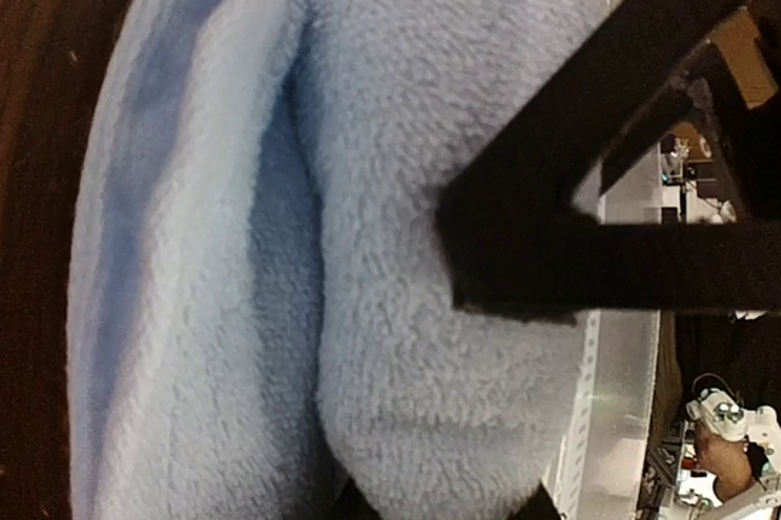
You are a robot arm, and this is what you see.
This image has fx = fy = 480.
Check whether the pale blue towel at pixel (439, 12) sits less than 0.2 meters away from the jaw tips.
yes

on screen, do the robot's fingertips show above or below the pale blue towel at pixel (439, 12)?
below

